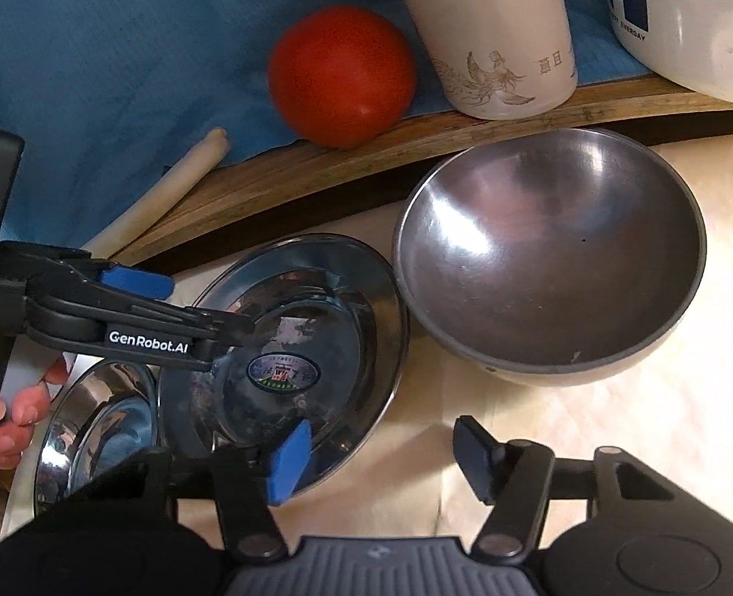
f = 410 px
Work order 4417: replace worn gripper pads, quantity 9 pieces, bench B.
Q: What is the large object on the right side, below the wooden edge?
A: A metal bowl
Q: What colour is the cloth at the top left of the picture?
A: Blue
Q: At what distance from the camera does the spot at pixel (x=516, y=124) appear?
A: Somewhere near 16.1cm.
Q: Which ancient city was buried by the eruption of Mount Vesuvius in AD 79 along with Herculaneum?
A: Pompeii
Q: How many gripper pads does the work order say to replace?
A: The work order says to replace 9 pieces.
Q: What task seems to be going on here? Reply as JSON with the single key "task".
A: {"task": "handling metal dishes with hand-held grippers"}
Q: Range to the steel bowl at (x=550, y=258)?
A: Looks like 16.3cm.
